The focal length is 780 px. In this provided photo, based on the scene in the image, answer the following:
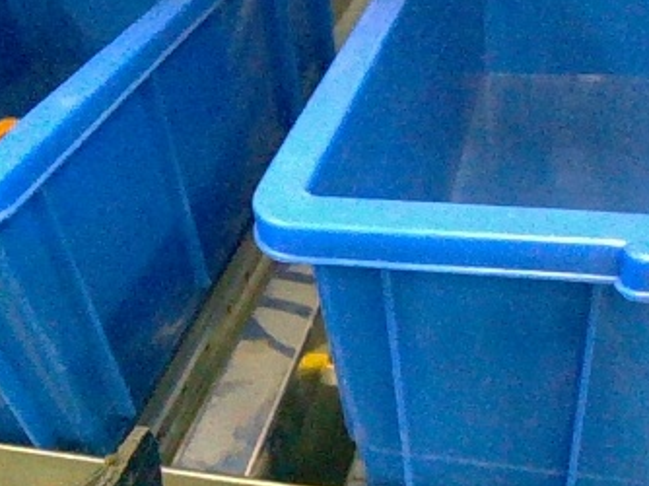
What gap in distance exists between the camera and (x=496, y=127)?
0.62m

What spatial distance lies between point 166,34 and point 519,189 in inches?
10.99

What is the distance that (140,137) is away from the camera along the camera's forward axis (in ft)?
1.25

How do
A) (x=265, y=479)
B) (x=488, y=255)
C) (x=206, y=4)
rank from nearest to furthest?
(x=488, y=255)
(x=265, y=479)
(x=206, y=4)

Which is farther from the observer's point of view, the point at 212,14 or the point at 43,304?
the point at 212,14

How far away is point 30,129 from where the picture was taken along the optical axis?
1.031ft

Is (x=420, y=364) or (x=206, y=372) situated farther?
(x=206, y=372)

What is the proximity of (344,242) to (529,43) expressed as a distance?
50.9 cm

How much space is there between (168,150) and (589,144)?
33.7 cm

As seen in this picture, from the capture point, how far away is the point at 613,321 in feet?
0.76

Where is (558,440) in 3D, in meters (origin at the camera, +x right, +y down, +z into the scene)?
(0.088, 0.074, 0.280)

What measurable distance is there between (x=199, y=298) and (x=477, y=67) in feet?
1.06

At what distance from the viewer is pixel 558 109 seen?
63.7 cm

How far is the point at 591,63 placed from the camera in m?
0.67

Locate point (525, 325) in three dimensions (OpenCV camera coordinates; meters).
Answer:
(0.065, 0.027, 0.244)

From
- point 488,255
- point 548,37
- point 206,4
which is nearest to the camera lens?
point 488,255

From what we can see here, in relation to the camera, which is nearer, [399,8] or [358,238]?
[358,238]

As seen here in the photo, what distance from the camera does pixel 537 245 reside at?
0.705ft

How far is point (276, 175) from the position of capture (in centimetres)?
26.3

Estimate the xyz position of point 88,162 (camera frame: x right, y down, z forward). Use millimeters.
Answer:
(-98, -33, 341)

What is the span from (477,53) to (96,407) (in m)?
0.43

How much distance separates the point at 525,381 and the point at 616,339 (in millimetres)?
40

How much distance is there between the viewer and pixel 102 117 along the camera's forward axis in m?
0.34
